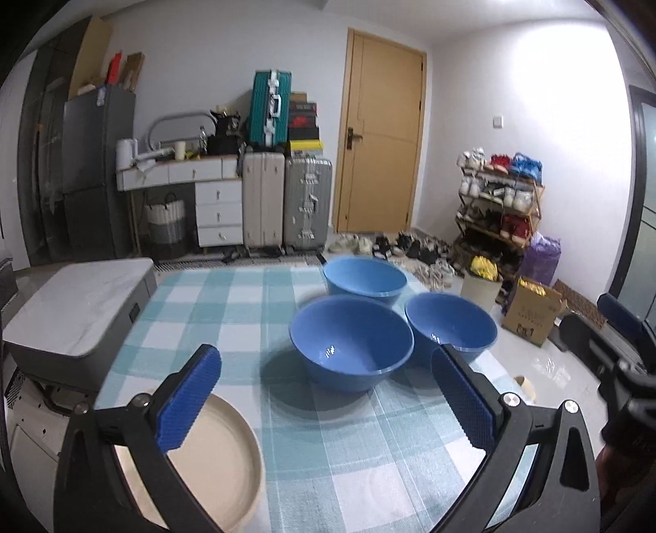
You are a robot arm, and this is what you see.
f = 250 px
From where the camera sits, does pixel (331, 131) lie nearer than the table at (230, 312)? -> No
From where the camera sits, does pixel (529, 281) lie nearer than the cream plate at (217, 463)? -> No
From where the camera sits, does pixel (363, 85) lie nearer than pixel (380, 429)? -> No
From where the camera sits, does pixel (285, 188) lie nearer than pixel (452, 445)? -> No
Is pixel (194, 100) more than 70 centimetres from where the picture was taken? -> Yes
Please compute the straight-line distance between the cream plate at (217, 463) and pixel (380, 429). Report lengths in cm. Number only. -> 20.0
